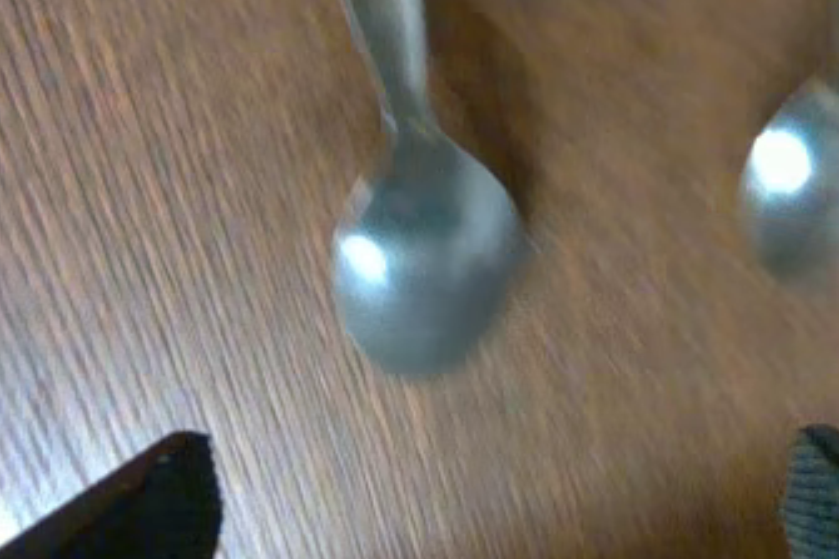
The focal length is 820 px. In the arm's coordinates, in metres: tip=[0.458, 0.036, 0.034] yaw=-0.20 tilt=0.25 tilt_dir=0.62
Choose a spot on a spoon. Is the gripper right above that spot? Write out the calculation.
Spoon: at (432, 241)
Spot straight below the gripper: (459, 322)
Gap right in the picture ≈ -0.004 m
Gap up in the picture ≈ 0.015 m
Picture right, in the arm's axes = (cos(yaw), sin(yaw)) = (cos(-0.20), sin(-0.20)) = (0.980, -0.199)
Picture up, in the arm's axes = (-sin(yaw), cos(yaw)) = (0.199, 0.980)
Move = gap right · picture right + gap up · picture up = -0.004 · (0.980, -0.199) + 0.015 · (0.199, 0.980) = (-0.001, 0.015) m
New position = tip + move = (0.458, 0.036) + (-0.001, 0.015) = (0.457, 0.051) m
Length of the move = √((-0.001)² + 0.015²) = 0.015 m
Lined up (within 0.02 m)? 0.015 < 0.02, so yes
